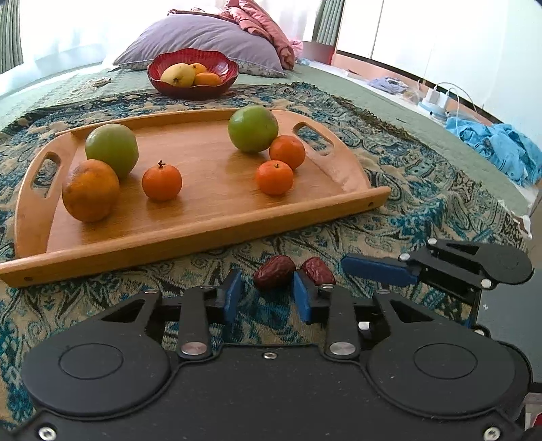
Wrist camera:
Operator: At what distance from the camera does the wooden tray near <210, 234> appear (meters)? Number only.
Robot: 0.174
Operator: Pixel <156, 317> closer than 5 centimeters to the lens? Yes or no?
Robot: No.
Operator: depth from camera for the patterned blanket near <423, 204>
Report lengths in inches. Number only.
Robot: 10.6
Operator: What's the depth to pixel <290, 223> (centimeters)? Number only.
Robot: 20.6
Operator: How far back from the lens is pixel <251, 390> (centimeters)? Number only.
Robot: 4.6
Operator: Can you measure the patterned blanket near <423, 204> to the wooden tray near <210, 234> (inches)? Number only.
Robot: 9.9
